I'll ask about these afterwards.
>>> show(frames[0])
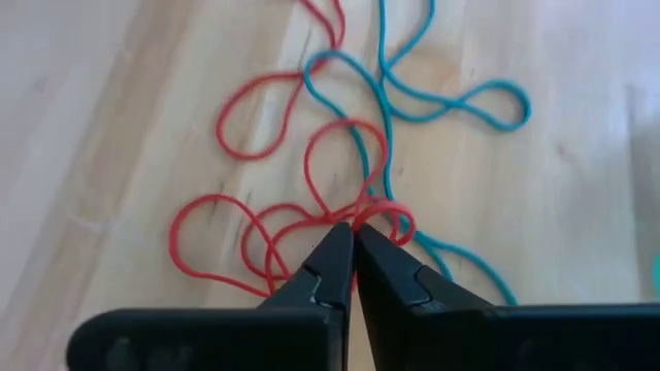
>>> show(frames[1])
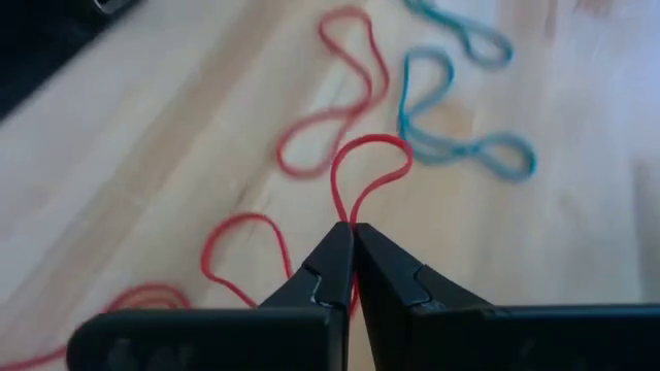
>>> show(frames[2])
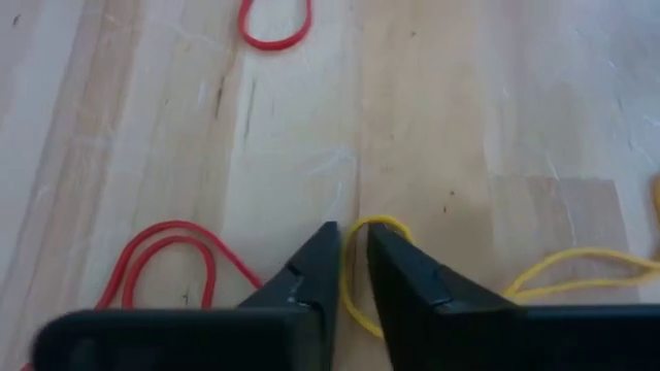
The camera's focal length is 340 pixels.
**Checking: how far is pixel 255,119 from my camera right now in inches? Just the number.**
3.9

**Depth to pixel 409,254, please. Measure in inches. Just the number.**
3.2

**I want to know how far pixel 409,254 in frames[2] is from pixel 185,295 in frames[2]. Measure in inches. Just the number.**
2.3

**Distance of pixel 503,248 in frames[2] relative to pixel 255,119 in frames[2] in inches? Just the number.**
3.1

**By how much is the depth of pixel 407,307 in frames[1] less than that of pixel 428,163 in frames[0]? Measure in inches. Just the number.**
3.5

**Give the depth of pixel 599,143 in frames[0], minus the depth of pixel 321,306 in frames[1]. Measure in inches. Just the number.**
4.1

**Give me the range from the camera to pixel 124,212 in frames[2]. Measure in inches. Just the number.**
3.7

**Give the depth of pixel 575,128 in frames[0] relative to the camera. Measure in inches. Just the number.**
6.4

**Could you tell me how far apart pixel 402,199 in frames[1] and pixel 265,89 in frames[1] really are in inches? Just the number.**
3.9

